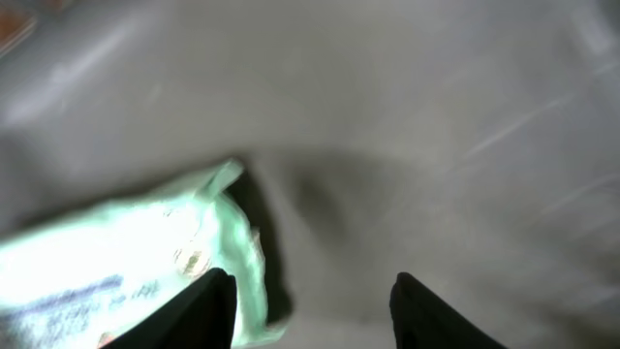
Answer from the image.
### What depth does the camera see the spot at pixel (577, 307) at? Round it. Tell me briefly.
The depth is 13 cm.

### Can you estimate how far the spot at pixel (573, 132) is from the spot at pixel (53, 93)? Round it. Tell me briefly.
I'd say 21 cm.

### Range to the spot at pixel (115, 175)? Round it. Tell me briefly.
About 14 cm.

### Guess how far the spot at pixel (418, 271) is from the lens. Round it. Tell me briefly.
13 cm, roughly.

